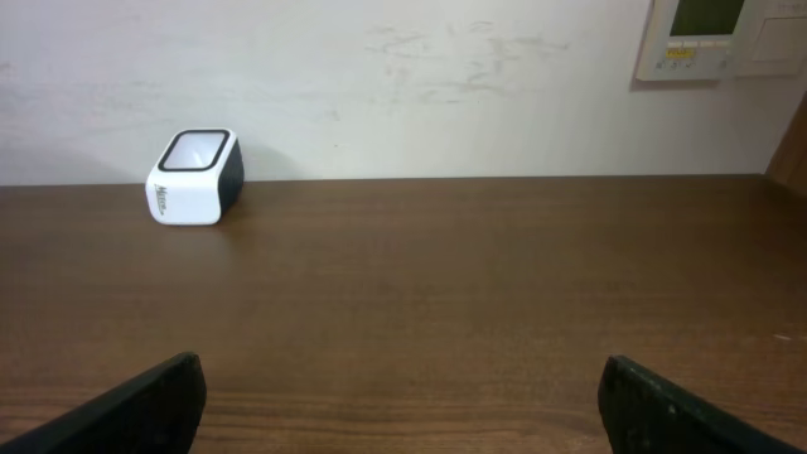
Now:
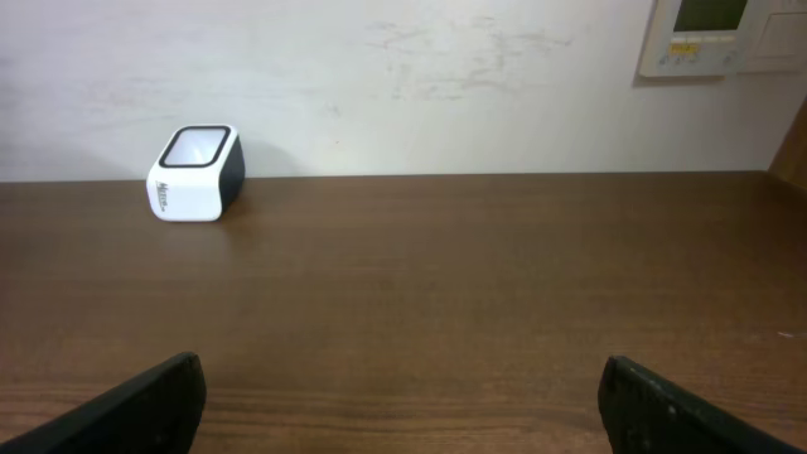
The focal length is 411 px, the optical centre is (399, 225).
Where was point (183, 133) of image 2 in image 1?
[182, 136]
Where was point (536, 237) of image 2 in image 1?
[534, 241]
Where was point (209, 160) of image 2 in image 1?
[209, 164]
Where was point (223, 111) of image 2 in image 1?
[222, 115]
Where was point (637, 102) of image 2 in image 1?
[634, 106]
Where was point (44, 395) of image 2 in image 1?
[43, 399]
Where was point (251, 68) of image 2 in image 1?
[250, 72]
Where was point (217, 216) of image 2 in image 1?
[216, 219]
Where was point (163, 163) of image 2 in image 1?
[162, 167]
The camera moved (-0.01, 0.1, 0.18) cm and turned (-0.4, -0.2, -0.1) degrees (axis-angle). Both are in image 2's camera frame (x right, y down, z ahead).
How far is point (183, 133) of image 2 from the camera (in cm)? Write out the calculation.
Same point in image 1: (182, 136)
Lens distortion: small
Corrected for the turn = (182, 136) rotated by (0.4, 0.2, 0.1) degrees = (184, 133)
Shift in x = 184 - 183 = 1 px, too small to triangulate
Depth ≈ 54.3 cm
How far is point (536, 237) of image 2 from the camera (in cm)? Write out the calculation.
Same point in image 1: (534, 241)
Lens distortion: small
Corrected for the turn = (534, 241) rotated by (0.4, 0.2, 0.1) degrees = (536, 238)
Shift in y = 238 - 237 = 1 px, too small to triangulate
Depth ≈ 46.6 cm
